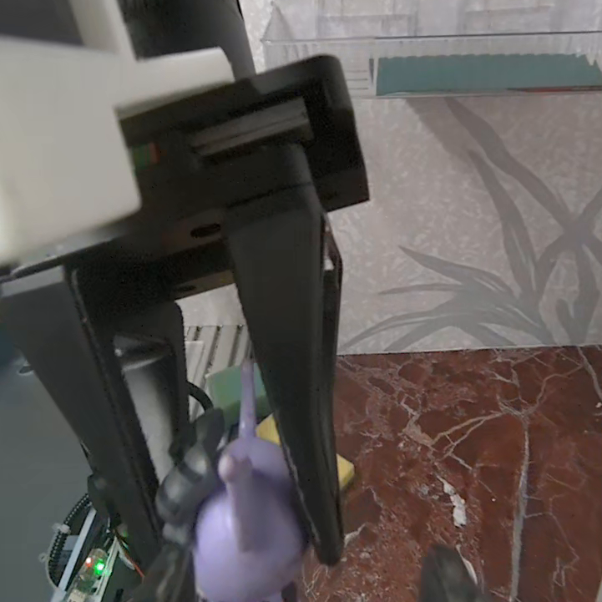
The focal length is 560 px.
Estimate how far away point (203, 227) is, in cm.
13.8
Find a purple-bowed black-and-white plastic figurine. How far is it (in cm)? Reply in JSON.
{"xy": [250, 540], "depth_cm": 12.1}
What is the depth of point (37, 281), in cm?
12.5
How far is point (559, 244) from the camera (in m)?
0.729
